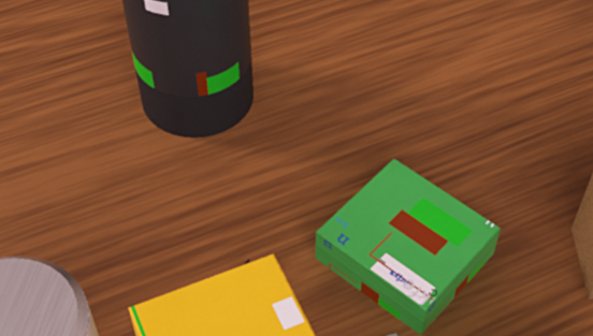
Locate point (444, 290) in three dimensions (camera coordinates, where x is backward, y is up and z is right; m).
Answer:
(-0.533, -0.068, 0.082)

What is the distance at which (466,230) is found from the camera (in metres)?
0.557

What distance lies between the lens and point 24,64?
681mm

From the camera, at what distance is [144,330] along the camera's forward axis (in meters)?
0.364

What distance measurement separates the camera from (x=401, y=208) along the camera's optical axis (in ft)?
1.861

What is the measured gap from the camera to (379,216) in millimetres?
564

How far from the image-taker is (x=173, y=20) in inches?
21.99

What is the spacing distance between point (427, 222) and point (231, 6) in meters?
0.171

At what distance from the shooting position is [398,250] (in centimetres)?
54.9

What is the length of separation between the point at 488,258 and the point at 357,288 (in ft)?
0.270

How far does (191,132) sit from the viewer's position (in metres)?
0.636

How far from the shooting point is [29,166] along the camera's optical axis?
2.050 feet

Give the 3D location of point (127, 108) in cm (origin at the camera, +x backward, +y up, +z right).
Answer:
(-65.6, 4.0, -11.3)

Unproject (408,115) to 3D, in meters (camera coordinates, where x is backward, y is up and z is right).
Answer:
(-0.652, 0.036, 0.076)
